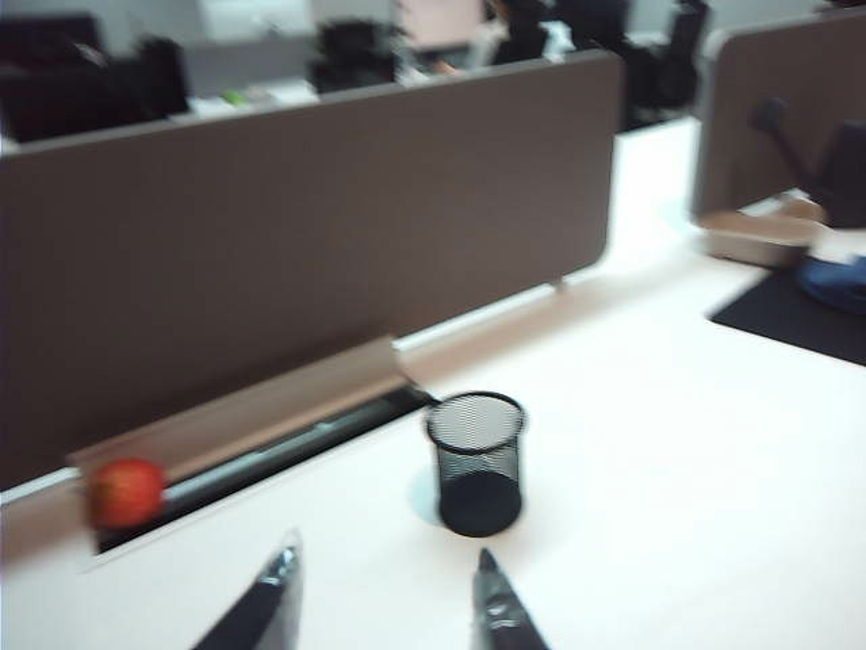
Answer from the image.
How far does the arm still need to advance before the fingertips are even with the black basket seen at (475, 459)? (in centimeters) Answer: Approx. 32.4cm.
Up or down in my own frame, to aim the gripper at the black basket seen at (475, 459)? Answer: It's down.
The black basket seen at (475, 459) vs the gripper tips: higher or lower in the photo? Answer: The black basket seen at (475, 459) is higher in the photo.
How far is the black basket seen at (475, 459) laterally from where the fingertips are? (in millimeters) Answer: Just about 32mm to the right.
